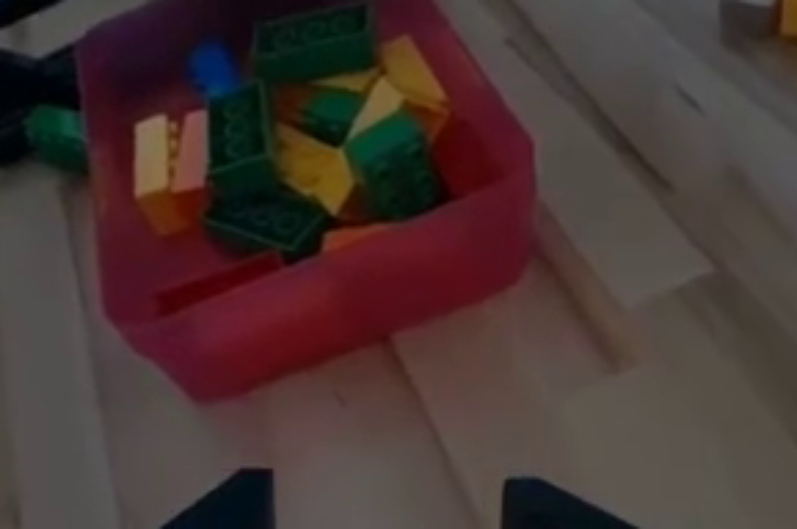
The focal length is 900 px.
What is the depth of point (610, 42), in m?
0.477
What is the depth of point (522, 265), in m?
0.394
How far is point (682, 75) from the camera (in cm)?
44.5
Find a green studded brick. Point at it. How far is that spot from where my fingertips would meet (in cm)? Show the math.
Where the fingertips would meet: at (401, 504), depth ≈ 10.9 cm
Green studded brick: at (390, 150), depth ≈ 38.4 cm
Forward = object depth - fingertip depth = 38.4 - 10.9 = 27.5 cm
Right of the fingertips ≈ 2.2 cm
Down from the fingertips ≈ -10.5 cm
Straight-line distance = sqrt(forward^2 + right^2 + down^2) = sqrt(27.5^2 + 2.2^2 + (-10.5)^2) = 29.5 cm
